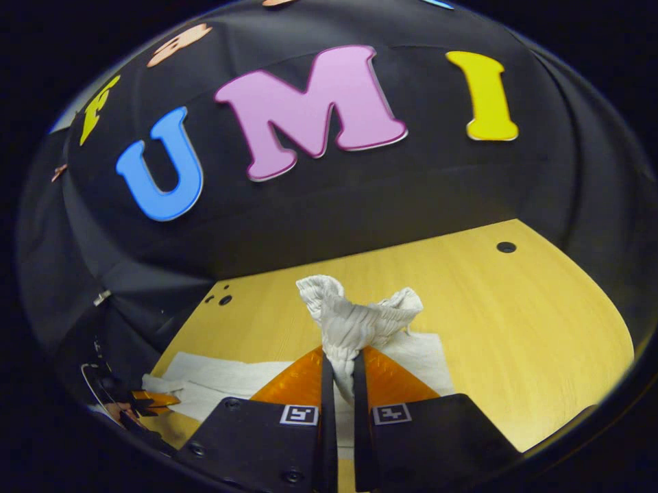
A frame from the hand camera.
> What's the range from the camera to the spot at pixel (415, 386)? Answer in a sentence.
In camera coordinates, the spot at pixel (415, 386) has a depth of 0.074 meters.
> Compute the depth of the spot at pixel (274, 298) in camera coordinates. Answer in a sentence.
From the viewpoint of this photo, the spot at pixel (274, 298) is 0.545 meters away.
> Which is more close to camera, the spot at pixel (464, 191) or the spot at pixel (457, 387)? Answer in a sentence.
The nearer to the camera, of the spot at pixel (464, 191) and the spot at pixel (457, 387), is the spot at pixel (457, 387).
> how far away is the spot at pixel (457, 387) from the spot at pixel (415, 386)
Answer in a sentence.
A string stretched from the spot at pixel (415, 386) to the spot at pixel (457, 387) would measure 0.224 meters.
